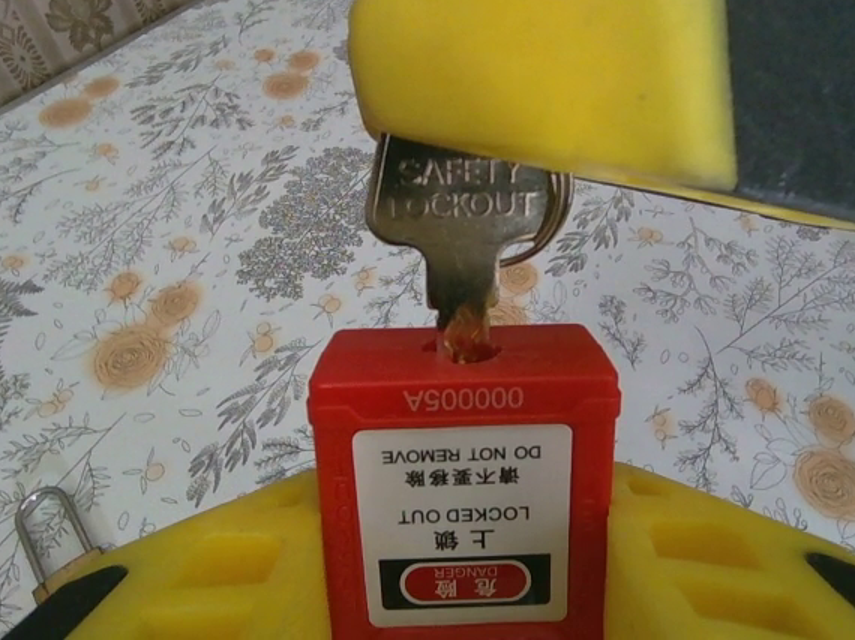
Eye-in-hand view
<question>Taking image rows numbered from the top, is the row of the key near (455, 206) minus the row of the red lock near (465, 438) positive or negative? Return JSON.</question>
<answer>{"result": "negative"}</answer>
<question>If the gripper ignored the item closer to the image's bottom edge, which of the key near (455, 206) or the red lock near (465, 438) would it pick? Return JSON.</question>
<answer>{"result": "the key"}</answer>
